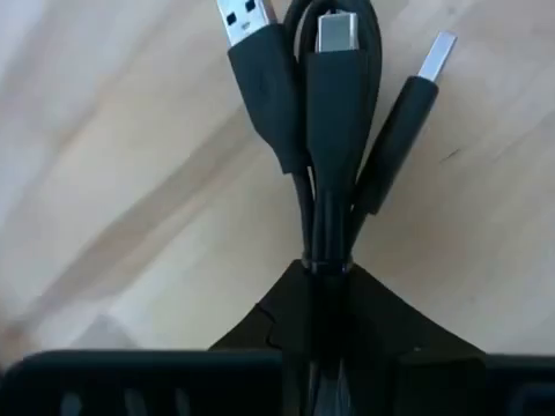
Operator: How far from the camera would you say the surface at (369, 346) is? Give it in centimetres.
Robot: ~6.7 cm
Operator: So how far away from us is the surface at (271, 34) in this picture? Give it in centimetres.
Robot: ~8.8 cm
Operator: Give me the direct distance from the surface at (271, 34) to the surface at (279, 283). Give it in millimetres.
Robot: ~58 mm
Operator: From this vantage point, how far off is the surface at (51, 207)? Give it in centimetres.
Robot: ~13.3 cm
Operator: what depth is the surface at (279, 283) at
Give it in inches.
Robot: ~3.5 in
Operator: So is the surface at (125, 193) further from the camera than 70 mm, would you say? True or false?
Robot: True
